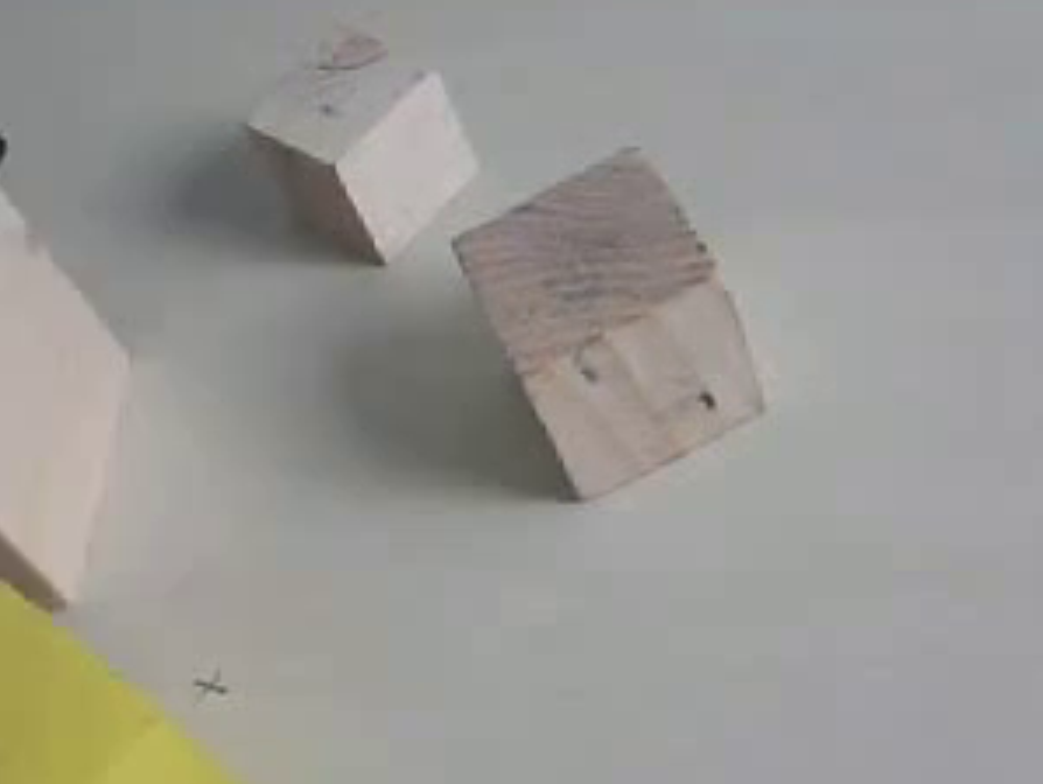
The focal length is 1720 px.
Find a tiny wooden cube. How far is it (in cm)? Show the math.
Location: (365, 145)
Opposite edges: (294, 73), (435, 214)
Size in pixels = √((435 - 294)² + (214 - 73)²) = 199 px
True size ≈ 5.3 cm
Depth = focal length × true size / size in pixels = 1720 × 5.3 / 199 = 45.8 cm
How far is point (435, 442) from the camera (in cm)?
43.3
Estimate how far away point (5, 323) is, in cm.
42.1
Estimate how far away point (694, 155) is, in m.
0.463
